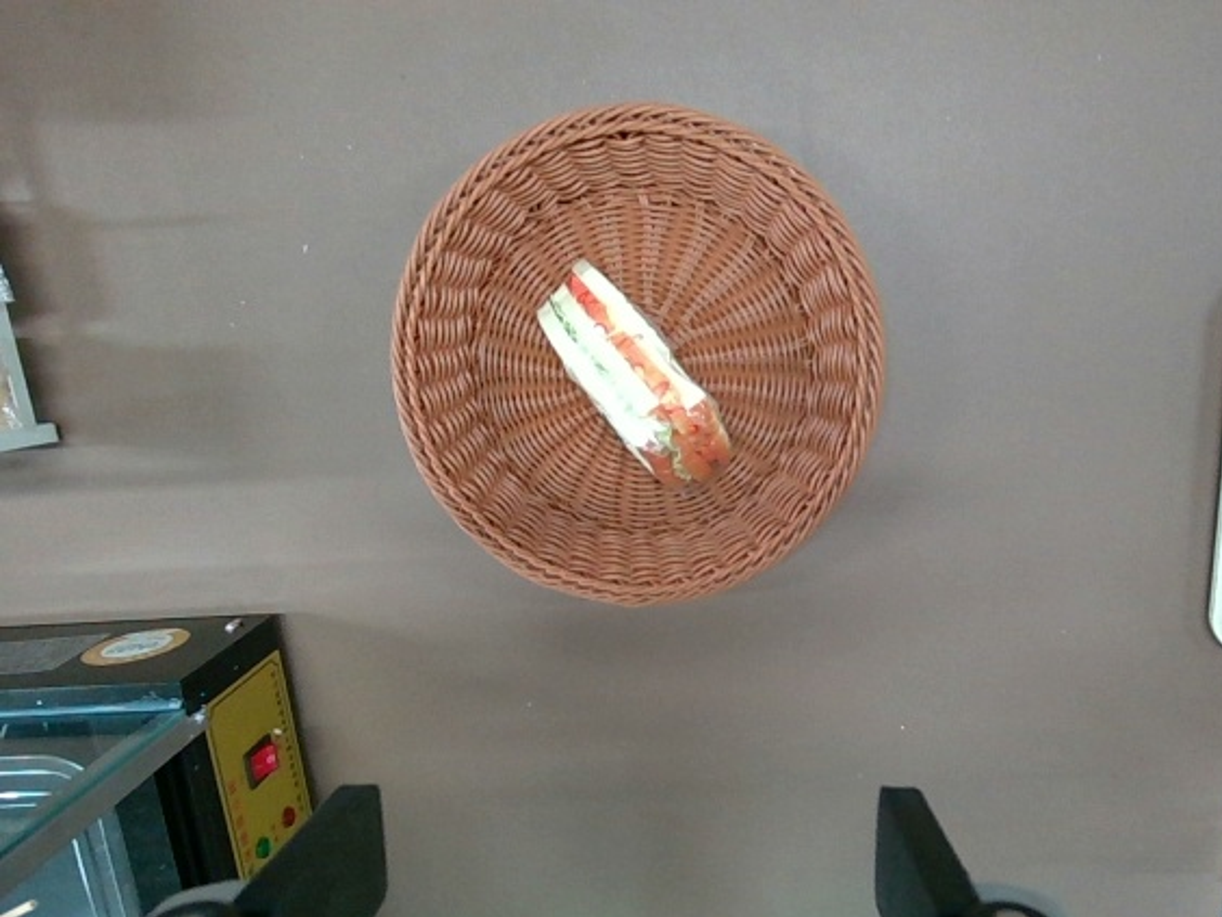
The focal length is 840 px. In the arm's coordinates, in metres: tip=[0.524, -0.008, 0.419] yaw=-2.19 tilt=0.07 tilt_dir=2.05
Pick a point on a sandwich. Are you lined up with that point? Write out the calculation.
Sandwich: pixel (633, 399)
Spot straight below the gripper: (696, 470)
Gap right in the picture ≈ -0.030 m
Gap up in the picture ≈ 0.056 m
Picture right, in the arm's axes = (cos(yaw), sin(yaw)) = (cos(-2.19), sin(-2.19)) = (-0.580, -0.814)
Picture up, in the arm's axes = (-sin(yaw), cos(yaw)) = (0.814, -0.580)
Move = gap right · picture right + gap up · picture up = -0.030 · (-0.580, -0.814) + 0.056 · (0.814, -0.580) = (0.063, -0.008) m
Target = tip + move = (0.524, -0.008) + (0.063, -0.008) = (0.587, -0.016) m
Distance to move = √(0.063² + (-0.008)²) = 0.064 m
Lined up (within 0.02 m)? 0.064 ≥ 0.02, so no
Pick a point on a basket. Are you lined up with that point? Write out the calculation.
Basket: pixel (490, 467)
Spot straight below the gripper: (696, 470)
Gap right in the picture ≈ -0.134 m
Gap up in the picture ≈ 0.007 m
Picture right, in the arm's axes = (cos(yaw), sin(yaw)) = (cos(-2.19), sin(-2.19)) = (-0.580, -0.814)
Picture up, in the arm's axes = (-sin(yaw), cos(yaw)) = (0.814, -0.580)
Move = gap right · picture right + gap up · picture up = -0.134 · (-0.580, -0.814) + 0.007 · (0.814, -0.580) = (0.083, 0.105) m
Target = tip + move = (0.524, -0.008) + (0.083, 0.105) = (0.607, 0.097) m
Distance to move = √(0.083² + 0.105²) = 0.134 m
Lined up (within 0.02 m)? 0.134 ≥ 0.02, so no
